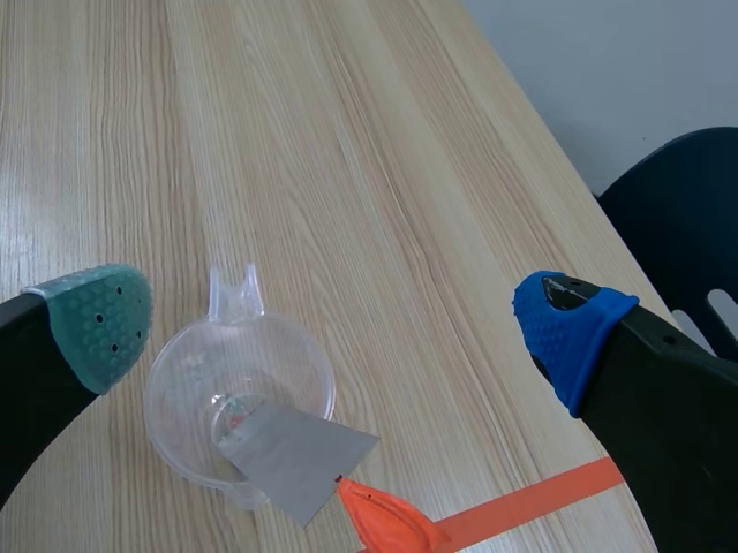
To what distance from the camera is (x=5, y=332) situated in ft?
0.234

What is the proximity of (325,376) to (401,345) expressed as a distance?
122 mm

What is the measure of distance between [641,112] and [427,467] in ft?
2.616

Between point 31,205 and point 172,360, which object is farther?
point 31,205

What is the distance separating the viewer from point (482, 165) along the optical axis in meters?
0.486

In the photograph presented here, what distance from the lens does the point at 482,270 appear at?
414 mm

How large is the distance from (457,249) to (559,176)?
6.79 inches

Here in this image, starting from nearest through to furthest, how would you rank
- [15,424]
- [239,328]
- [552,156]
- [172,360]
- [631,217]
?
1. [15,424]
2. [172,360]
3. [239,328]
4. [552,156]
5. [631,217]

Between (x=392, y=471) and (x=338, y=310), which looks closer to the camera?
(x=392, y=471)

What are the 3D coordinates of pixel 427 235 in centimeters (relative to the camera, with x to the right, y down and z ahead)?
(4.7, -3.6, 42.3)

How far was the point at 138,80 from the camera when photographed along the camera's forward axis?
45.4 centimetres

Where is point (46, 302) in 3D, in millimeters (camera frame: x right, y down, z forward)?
(-58, 5, 78)

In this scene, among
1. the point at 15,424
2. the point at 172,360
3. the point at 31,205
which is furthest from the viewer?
the point at 31,205

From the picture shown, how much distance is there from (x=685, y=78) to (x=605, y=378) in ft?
2.900

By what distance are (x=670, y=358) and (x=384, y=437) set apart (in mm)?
276

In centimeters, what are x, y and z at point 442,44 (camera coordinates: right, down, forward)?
(8.6, -30.2, 58.8)

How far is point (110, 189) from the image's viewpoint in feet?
1.256

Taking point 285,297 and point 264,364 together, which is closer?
point 264,364

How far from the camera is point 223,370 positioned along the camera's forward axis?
314 mm

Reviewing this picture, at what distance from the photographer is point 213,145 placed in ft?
1.406

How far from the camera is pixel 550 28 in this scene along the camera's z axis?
812 mm

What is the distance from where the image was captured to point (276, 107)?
47.0 cm

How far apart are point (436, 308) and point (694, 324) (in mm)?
396
